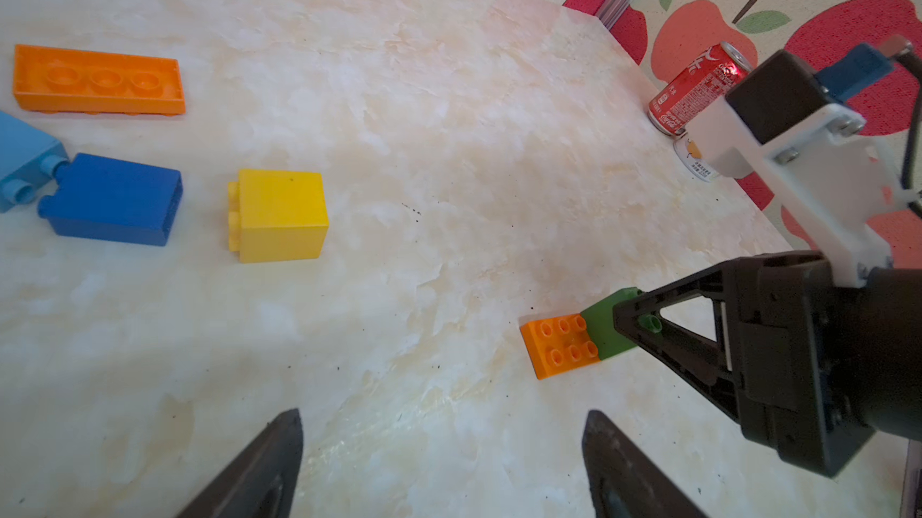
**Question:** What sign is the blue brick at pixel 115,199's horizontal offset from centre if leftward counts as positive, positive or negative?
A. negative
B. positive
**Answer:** B

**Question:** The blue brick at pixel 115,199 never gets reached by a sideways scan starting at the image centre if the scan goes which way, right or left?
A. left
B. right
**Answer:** B

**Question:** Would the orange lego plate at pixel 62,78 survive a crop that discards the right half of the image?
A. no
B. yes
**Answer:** B

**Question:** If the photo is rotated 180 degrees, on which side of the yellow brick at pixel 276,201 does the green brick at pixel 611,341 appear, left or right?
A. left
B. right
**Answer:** A

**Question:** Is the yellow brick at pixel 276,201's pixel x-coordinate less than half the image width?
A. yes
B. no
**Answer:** A

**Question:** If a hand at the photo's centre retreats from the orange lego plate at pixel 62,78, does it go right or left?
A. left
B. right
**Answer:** B

